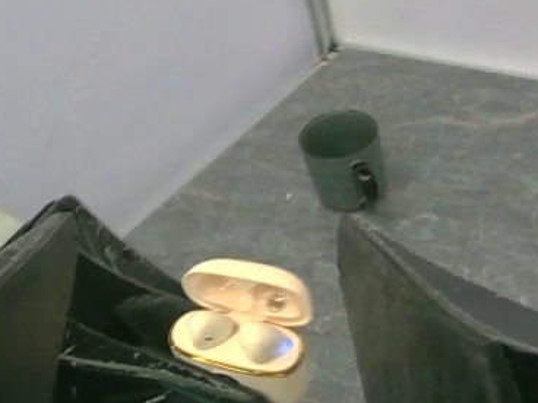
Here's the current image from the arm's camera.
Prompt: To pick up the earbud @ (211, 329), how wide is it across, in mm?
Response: 17 millimetres

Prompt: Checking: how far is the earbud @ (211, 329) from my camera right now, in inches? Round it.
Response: 9 inches

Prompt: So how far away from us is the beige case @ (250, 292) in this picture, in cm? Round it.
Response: 22 centimetres

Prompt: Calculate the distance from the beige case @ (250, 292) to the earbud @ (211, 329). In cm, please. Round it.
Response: 2 centimetres

